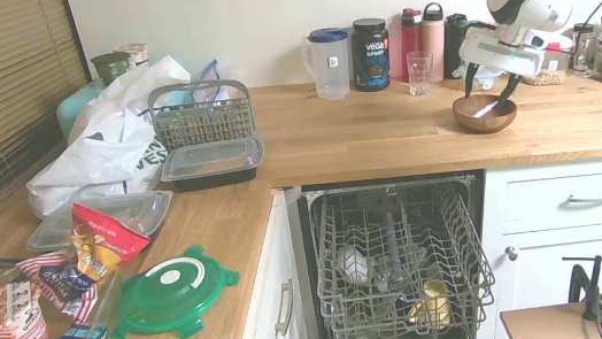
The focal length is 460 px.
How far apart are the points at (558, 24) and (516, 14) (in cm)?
10.5
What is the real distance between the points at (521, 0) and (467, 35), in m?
0.21
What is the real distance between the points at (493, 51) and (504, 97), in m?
0.13
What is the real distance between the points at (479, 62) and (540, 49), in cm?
14.2
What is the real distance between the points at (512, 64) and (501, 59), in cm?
3.3
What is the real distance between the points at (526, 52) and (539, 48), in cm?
2.9
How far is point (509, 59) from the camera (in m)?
1.09
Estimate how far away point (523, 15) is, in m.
0.92
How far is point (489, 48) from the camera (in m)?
1.09
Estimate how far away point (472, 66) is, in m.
1.11
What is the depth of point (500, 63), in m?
1.10
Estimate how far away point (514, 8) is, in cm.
90.4
